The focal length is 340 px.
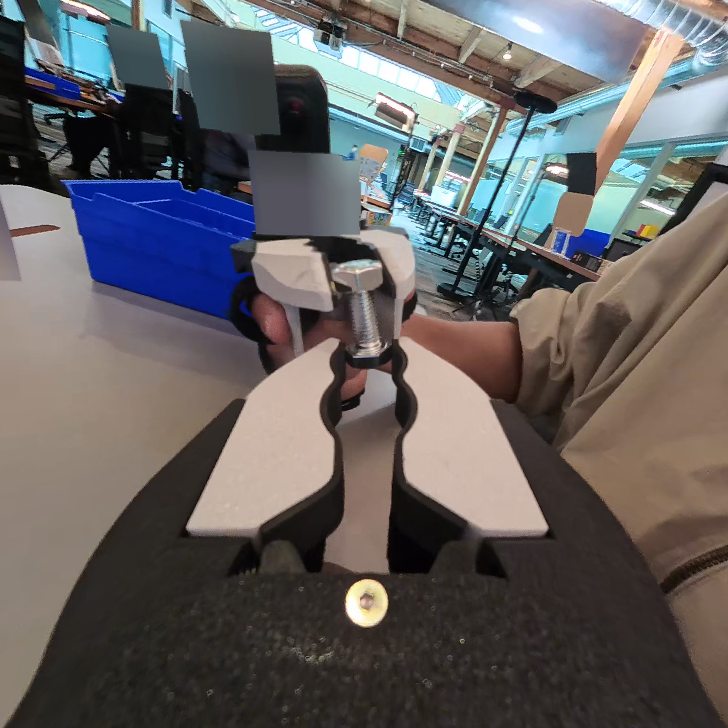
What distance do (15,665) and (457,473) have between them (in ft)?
0.631

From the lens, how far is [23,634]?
0.143m

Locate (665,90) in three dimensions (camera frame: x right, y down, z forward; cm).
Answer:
(351.2, -314.9, 386.2)

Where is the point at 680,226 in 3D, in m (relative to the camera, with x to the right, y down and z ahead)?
(0.293, -0.126, 0.306)

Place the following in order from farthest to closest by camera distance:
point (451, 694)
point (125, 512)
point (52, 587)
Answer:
point (52, 587) → point (125, 512) → point (451, 694)

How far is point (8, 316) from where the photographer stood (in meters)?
0.310

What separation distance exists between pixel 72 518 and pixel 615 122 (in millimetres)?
4619

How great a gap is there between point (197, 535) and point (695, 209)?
96.5 cm

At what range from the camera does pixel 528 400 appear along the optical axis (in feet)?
1.245

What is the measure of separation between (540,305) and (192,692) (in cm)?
41.5

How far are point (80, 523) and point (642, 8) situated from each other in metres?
4.509

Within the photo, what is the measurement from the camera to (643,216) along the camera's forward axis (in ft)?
14.122

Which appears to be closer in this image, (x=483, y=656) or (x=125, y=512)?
(x=483, y=656)

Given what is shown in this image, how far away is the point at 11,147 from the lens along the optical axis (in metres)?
2.121

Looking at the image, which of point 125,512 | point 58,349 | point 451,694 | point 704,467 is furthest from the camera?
point 58,349

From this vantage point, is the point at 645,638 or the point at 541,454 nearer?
the point at 645,638

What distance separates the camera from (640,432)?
0.894ft

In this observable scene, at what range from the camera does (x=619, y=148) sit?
10.700 feet

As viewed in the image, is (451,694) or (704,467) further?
(704,467)

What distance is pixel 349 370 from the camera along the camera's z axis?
0.714ft

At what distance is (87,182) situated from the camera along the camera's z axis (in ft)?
1.218

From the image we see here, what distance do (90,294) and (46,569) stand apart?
0.311 metres

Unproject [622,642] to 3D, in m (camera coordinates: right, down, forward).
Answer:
(0.037, 0.040, 0.047)
